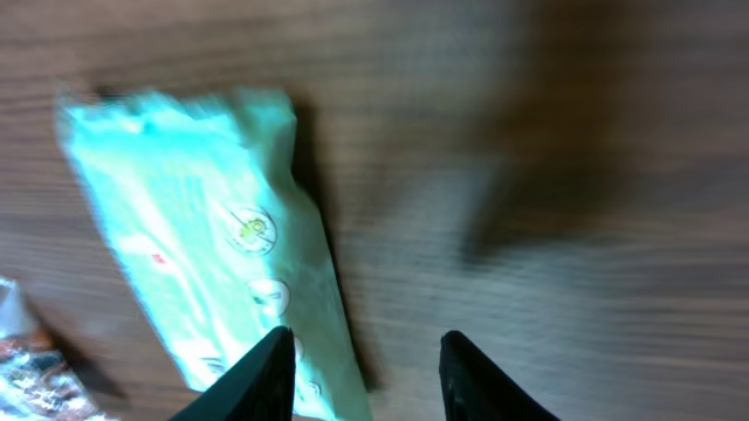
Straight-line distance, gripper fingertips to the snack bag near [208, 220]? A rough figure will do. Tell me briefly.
Looks like 0.05 meters.
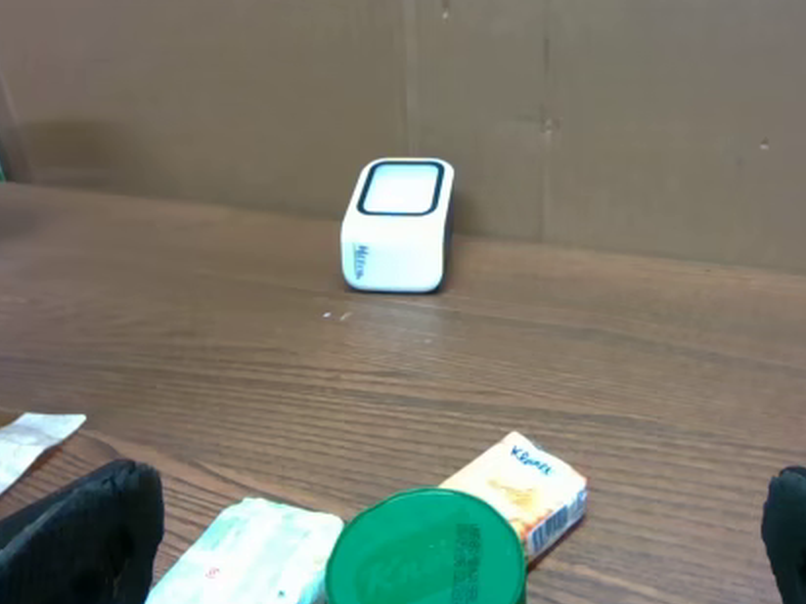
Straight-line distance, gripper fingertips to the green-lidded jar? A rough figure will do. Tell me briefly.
Looks like 0.13 meters.
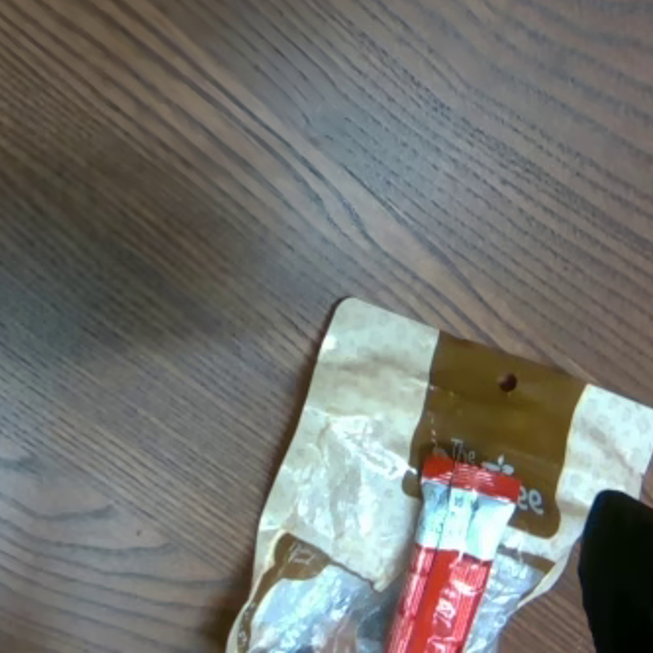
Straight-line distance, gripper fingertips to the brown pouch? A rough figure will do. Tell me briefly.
Looks like 0.17 meters.
